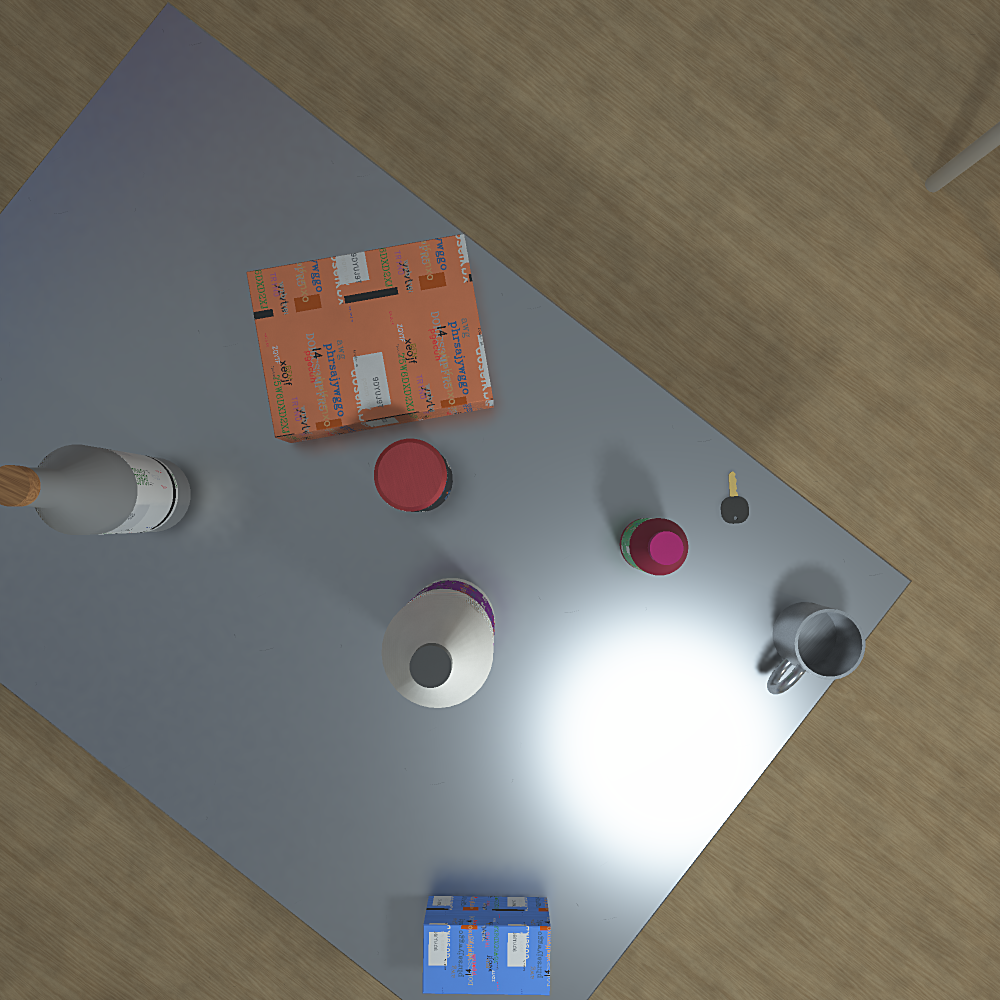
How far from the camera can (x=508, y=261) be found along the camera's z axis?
173.0cm

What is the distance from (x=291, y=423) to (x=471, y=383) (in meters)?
0.17

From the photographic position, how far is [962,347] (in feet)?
5.67

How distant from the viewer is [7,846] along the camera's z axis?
5.621ft

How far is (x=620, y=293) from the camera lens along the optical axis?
1.73 m

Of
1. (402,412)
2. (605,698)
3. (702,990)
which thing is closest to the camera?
(402,412)

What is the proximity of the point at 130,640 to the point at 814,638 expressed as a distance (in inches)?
27.35

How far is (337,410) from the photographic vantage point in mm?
951

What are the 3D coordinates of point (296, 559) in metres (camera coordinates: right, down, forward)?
(-0.207, 0.061, 1.022)

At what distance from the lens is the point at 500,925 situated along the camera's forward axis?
3.097ft

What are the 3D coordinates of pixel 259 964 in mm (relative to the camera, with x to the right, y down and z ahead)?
(-410, 792, 1710)

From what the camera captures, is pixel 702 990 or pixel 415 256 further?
pixel 702 990

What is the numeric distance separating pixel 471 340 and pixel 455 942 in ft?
1.86

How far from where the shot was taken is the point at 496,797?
3.340 feet

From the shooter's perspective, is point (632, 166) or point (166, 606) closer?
point (166, 606)

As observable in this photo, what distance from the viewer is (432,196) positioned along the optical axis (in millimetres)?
1732

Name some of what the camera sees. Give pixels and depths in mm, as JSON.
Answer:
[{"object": "mug", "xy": [818, 644], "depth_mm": 1016}, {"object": "box", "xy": [370, 339], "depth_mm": 952}]

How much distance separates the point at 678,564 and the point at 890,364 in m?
0.99
